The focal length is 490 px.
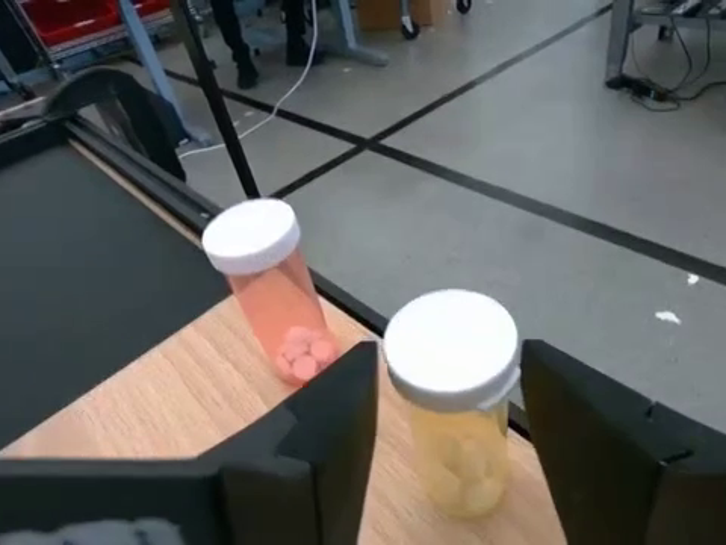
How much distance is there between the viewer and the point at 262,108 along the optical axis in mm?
2792

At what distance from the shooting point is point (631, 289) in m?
1.311

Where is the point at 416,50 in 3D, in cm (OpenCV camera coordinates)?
(34.2, -138.5, 303.1)

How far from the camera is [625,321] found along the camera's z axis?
1.239 meters

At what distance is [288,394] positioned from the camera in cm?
17.2

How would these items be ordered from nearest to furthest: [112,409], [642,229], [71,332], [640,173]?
[112,409], [71,332], [642,229], [640,173]

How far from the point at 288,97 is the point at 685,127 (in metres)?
2.030

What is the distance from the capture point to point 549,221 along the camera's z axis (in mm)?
1595

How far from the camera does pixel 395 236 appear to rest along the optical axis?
1688 mm

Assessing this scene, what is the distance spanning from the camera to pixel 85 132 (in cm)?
49.4

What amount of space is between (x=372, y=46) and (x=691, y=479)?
11.622 feet

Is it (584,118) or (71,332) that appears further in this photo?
(584,118)

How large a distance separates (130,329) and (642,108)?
233.9 centimetres

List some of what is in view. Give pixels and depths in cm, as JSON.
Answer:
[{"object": "shelf", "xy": [158, 409], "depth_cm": 17.9}]

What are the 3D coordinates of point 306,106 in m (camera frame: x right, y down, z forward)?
(-0.301, -0.902, 2.691)

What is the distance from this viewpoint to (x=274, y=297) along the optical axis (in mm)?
146

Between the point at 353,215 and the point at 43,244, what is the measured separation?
1.488 meters
